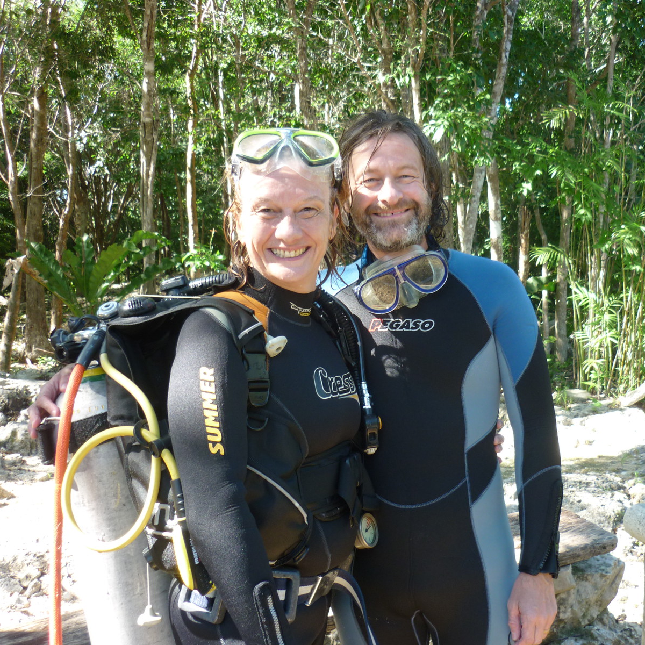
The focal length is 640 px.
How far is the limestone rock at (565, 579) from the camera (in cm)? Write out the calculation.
Edge pixels: (564, 566), (564, 592)
Actual span: about 10.5 cm
Apparent span = 592 - 566 = 26 px
Distance = focal length * actual span / apparent span = 640 * 10.5 / 26 = 258.5 cm
